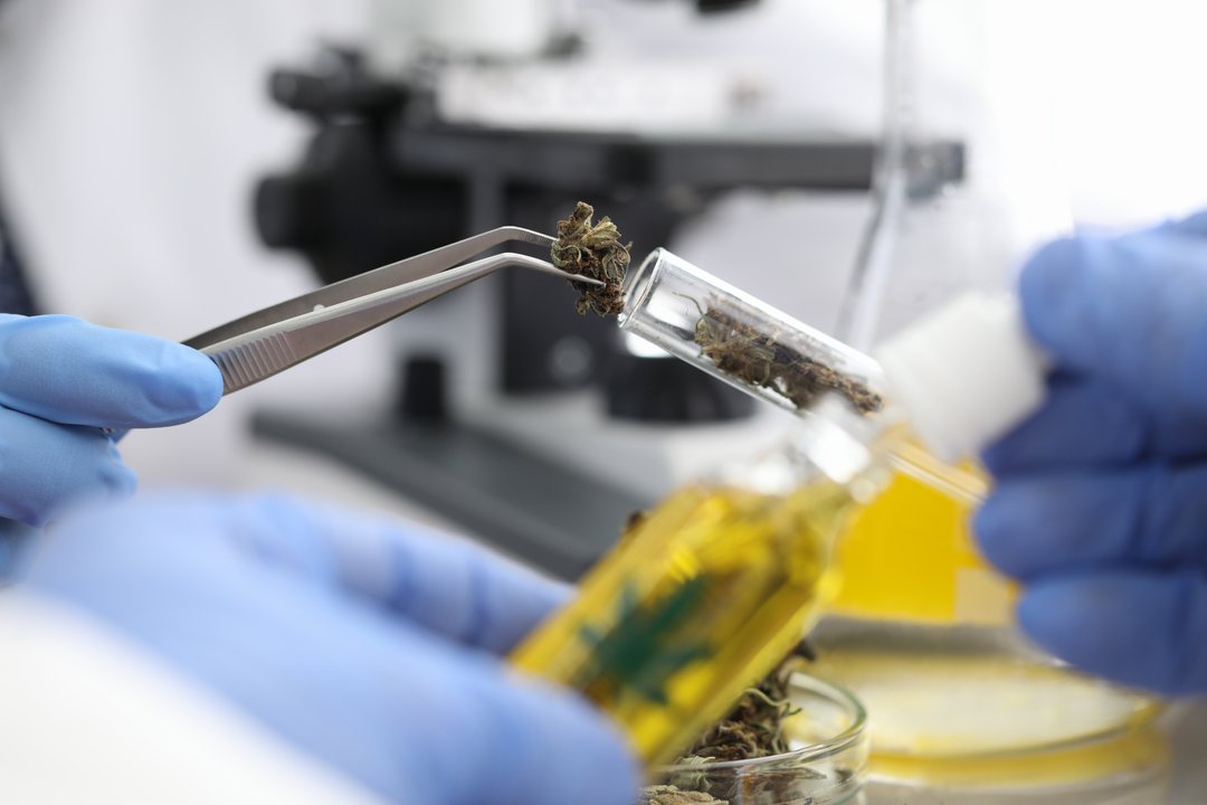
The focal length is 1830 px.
what's the gap in depth from the yellow liquid in jar at <692, 609> to the dried cannabis bud at <775, 362>
No need to be exact. Reply in plain English. It's 6 cm deeper.
Length of the straight line joining the clear glass tubing at <768, 358> and the small white bottle cap at <965, 375>? No need to be exact. Reply in plain English. That's roughly 4 cm.
distance from camera to the metal tweezers at <359, 306>? No need to be exact. Reply in plain English. 33 cm from the camera.
Estimate the distance between the camera and the small white bottle cap at <965, 375>. No need to be exact. Reply in plain English. That's 29 cm.
Estimate the real-world distance between the dropper bottle at <771, 503> and the yellow liquid in jar at <692, 609>. No need to be exact. Reply in plain English. It comes to 2 cm.
Between the dried cannabis bud at <775, 362> and the metal tweezers at <359, 306>, how far is it? No need to be exact. Reply in plain English. The distance is about 7 cm.
How far is the spot at <1082, 447> to the spot at <816, 392>? No need to be exact. Reply in plain English. The distance is about 5 cm.
